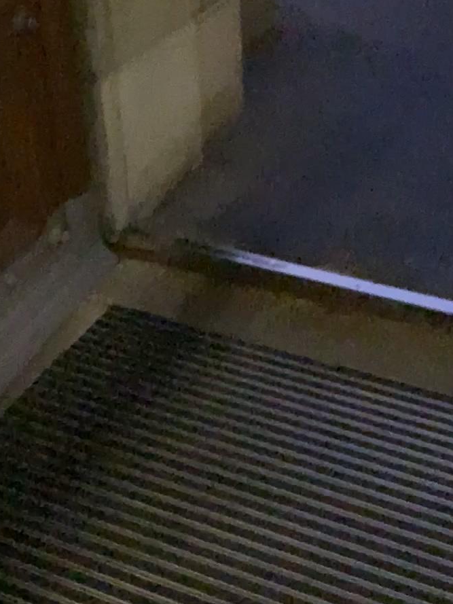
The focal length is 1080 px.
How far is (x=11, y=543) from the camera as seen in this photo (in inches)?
78.8

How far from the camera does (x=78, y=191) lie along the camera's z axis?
256cm

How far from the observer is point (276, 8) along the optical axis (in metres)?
4.24

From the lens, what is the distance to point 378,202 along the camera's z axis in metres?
2.90

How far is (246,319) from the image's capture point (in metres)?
2.53

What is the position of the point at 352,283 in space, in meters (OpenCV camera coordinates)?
(0.30, -0.04, 2.56)

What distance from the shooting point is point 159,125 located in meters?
2.80

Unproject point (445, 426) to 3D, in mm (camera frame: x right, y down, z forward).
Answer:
(441, 250, 2206)

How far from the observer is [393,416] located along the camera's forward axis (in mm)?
2241

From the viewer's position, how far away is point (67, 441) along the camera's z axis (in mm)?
2222

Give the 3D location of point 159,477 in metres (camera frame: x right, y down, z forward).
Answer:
(-0.13, 0.33, 2.13)

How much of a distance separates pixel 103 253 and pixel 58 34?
1.91 feet

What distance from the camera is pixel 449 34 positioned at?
397cm
